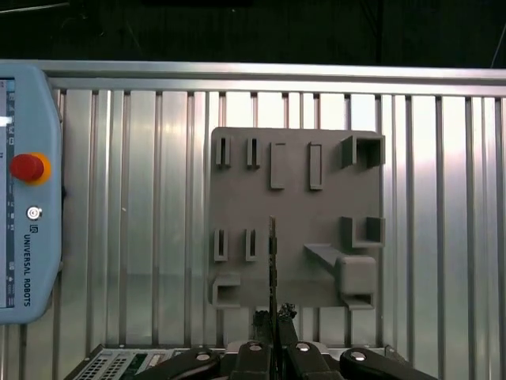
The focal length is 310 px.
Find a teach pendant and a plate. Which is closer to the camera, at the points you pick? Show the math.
Teach pendant: at (28, 199), depth ~ 34.6 cm
Plate: at (316, 222), depth ~ 38.1 cm
Depths: 34.6 < 38.1
Closer to the camera: teach pendant
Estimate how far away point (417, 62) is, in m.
1.203
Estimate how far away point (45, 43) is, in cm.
115.1
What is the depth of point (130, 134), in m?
0.384
